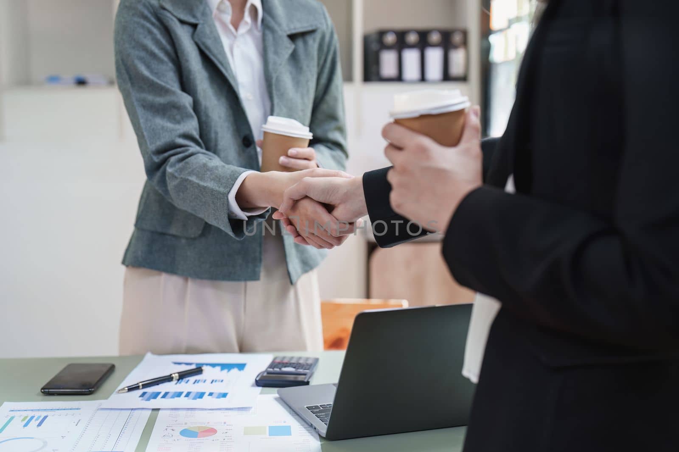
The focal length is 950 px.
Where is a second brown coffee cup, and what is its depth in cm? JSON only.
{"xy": [433, 114], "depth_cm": 104.8}
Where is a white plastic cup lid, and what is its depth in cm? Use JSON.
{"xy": [427, 103], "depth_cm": 105.0}
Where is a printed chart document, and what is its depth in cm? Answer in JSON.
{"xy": [195, 389], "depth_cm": 144.9}
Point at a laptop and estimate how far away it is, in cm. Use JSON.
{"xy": [394, 376], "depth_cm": 126.9}
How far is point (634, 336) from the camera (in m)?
0.912
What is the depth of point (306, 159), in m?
1.649
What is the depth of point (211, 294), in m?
1.751
